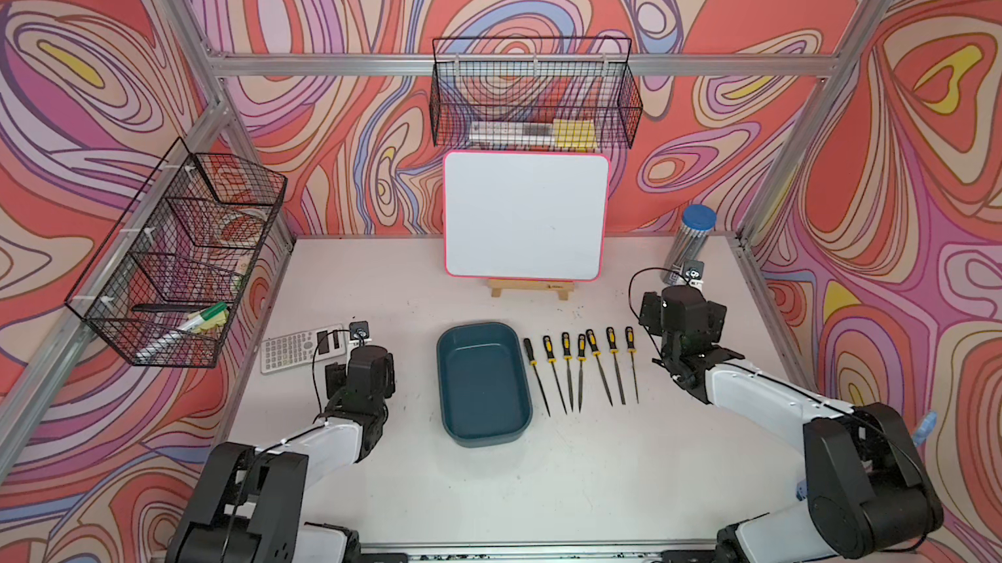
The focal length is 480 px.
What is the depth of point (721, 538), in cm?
69.4
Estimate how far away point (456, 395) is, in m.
0.942
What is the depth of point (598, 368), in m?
0.986
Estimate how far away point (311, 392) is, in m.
0.774
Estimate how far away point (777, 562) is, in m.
0.608
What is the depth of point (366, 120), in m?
1.018
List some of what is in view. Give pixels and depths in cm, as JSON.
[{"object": "aluminium frame back bar", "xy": [813, 66], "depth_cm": 91.2}, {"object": "pink framed whiteboard", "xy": [508, 215], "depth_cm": 102.6}, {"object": "yellow box in basket", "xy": [569, 135], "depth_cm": 83.4}]
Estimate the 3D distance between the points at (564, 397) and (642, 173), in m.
0.559
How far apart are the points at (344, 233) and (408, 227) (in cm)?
17.0
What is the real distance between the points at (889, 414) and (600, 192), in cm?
64.2
